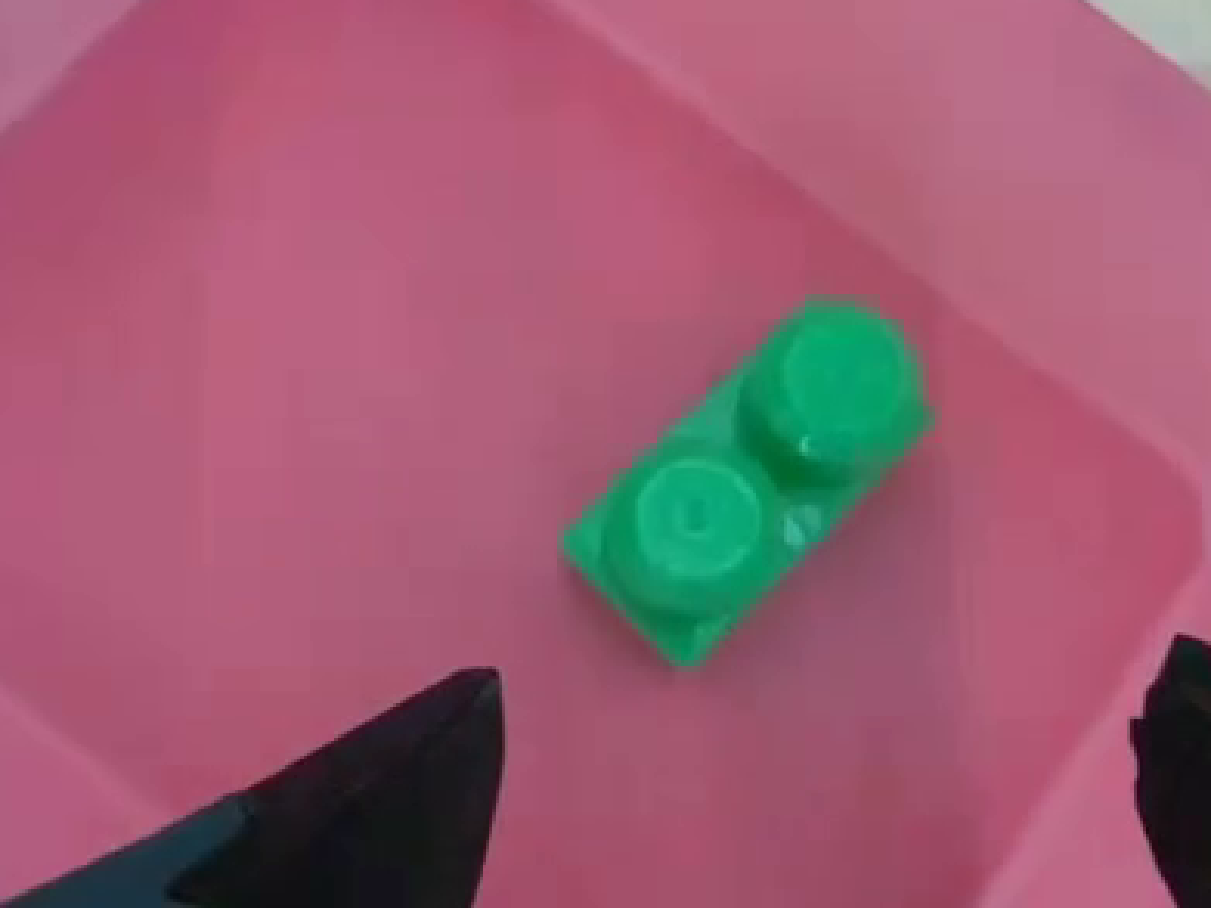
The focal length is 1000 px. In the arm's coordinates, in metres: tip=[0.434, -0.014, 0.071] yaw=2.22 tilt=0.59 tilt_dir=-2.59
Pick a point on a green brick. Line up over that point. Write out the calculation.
Green brick: pixel (747, 484)
Spot straight below the gripper: (743, 728)
Offset right in the image ≈ -0.003 m
Offset up in the image ≈ 0.035 m
Image right, in the arm's axes = (cos(yaw), sin(yaw)) = (cos(2.22), sin(2.22)) = (-0.605, 0.797)
Image up, in the arm's axes = (-sin(yaw), cos(yaw)) = (-0.797, -0.605)
Move = offset right · image right + offset up · image up = -0.003 · (-0.605, 0.797) + 0.035 · (-0.797, -0.605) = (-0.026, -0.024) m
Target = tip + move = (0.434, -0.014) + (-0.026, -0.024) = (0.408, -0.038) m
Distance to move = √((-0.026)² + (-0.024)²) = 0.035 m
Lined up before the move (within 0.02 m)? 0.035 ≥ 0.02, so no
